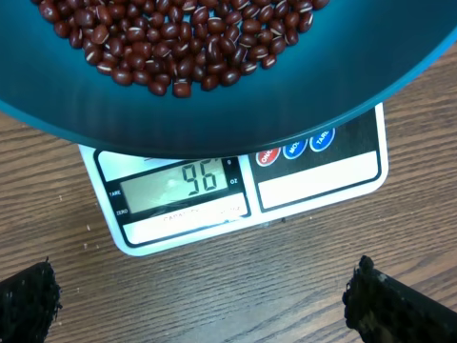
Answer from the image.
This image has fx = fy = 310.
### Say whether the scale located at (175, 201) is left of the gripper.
yes

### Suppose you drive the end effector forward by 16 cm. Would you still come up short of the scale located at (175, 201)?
no

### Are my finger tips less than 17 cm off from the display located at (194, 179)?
yes

